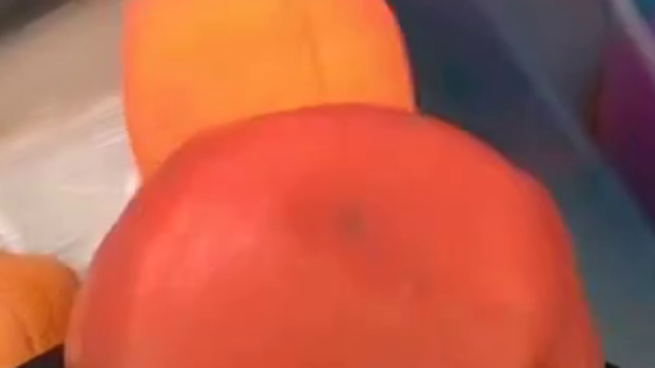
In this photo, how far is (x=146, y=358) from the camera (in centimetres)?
7.0

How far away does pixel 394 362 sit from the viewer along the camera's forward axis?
0.070m

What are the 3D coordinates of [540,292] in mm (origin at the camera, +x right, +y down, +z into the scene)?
(22, 11, 75)

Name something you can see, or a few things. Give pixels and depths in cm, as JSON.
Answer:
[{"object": "round red-orange fruit", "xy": [334, 349], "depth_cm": 7.0}]

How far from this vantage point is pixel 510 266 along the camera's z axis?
75 mm

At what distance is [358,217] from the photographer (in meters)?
0.075

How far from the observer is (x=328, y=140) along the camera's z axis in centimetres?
7.9

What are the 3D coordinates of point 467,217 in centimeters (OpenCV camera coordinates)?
(1.5, 0.4, 7.7)

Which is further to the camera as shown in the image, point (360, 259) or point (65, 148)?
point (65, 148)

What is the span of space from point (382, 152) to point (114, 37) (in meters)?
0.140

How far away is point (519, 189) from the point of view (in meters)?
0.081

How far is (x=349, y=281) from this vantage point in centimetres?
7.2

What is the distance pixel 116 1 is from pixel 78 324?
143mm

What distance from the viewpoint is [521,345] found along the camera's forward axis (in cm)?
7.2

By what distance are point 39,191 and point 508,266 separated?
0.144 metres
